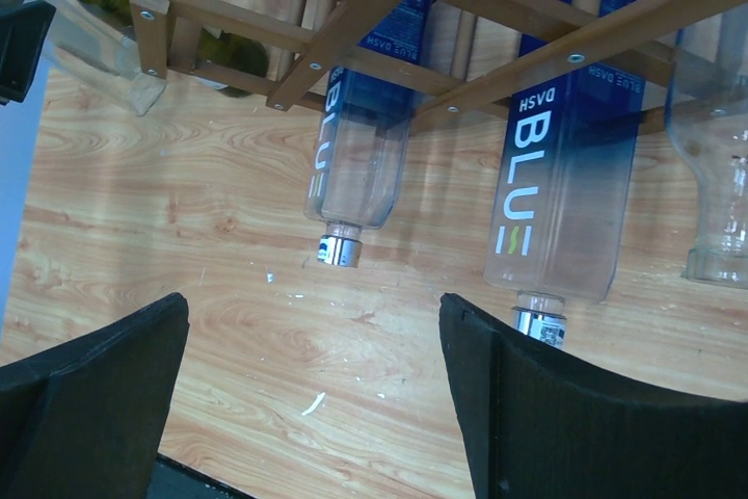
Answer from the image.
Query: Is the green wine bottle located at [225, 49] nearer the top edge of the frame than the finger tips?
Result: Yes
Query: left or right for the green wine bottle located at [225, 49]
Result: Left
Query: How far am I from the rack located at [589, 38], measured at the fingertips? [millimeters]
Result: Approximately 183 millimeters
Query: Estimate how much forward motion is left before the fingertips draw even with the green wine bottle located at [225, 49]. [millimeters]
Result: Approximately 359 millimeters
